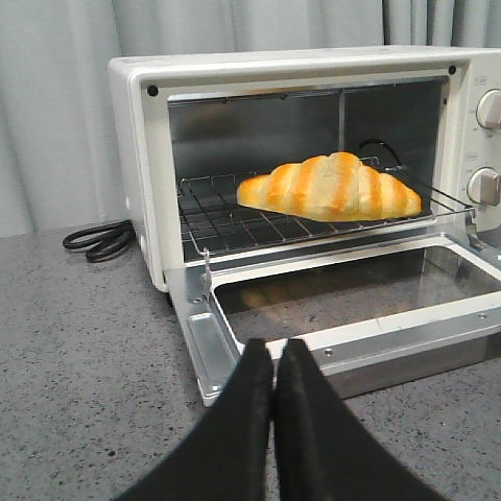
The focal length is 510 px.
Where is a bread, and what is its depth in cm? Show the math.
Position in the image: (324, 188)
Edge pixels: (237, 190), (402, 184)
Size in the image = √((402 - 237)² + (190 - 184)²) = 165 px
Actual size ≈ 14.2 cm
Distance from the camera = focal length × actual size / size in the image = 510 × 14.2 / 165 = 43.9 cm
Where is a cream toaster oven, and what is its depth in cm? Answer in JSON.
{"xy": [394, 302], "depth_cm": 44.2}
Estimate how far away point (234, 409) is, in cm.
7.9
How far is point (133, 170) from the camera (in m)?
0.432
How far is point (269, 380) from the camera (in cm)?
9.8
